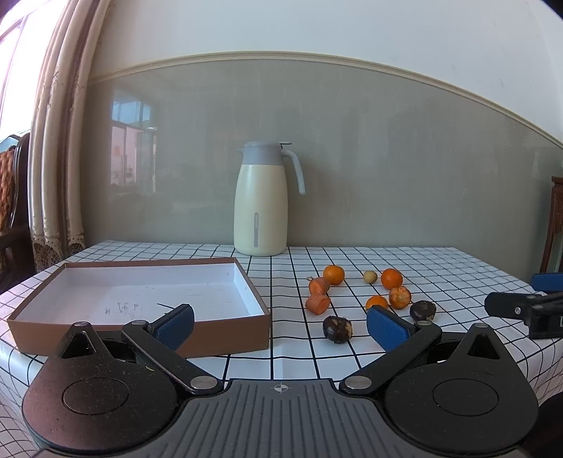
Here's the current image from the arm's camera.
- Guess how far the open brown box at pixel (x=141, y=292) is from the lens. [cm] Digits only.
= 38.9
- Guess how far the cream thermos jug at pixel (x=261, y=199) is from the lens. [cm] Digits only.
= 59.9
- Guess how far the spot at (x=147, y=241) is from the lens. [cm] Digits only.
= 72.8
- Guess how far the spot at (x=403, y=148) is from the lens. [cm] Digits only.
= 69.8
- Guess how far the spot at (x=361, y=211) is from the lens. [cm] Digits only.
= 73.6
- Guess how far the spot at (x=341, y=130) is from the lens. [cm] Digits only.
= 68.3
